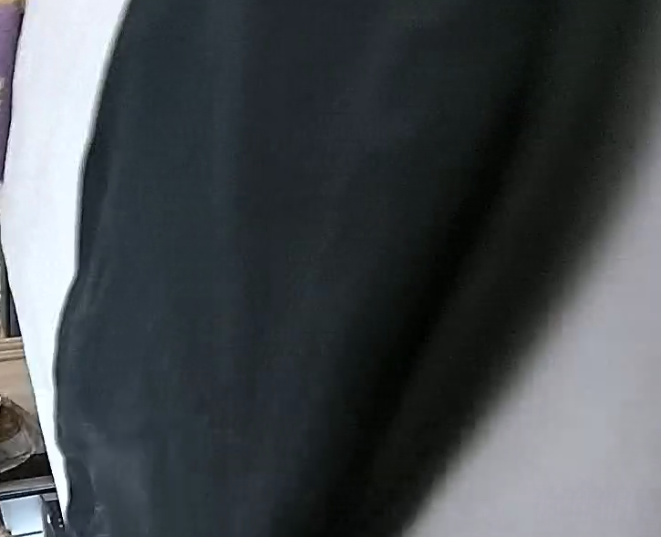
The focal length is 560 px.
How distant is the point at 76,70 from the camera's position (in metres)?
0.412

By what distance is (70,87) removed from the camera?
1.425 feet

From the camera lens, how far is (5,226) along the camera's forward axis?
1.025 metres

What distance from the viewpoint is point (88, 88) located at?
1.229 ft

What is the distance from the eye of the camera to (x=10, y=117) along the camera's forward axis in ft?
3.274

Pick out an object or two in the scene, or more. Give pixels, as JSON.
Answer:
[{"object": "pants", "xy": [288, 242]}]

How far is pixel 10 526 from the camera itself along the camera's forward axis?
4.624 feet

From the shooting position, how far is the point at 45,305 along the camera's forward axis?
56.4cm
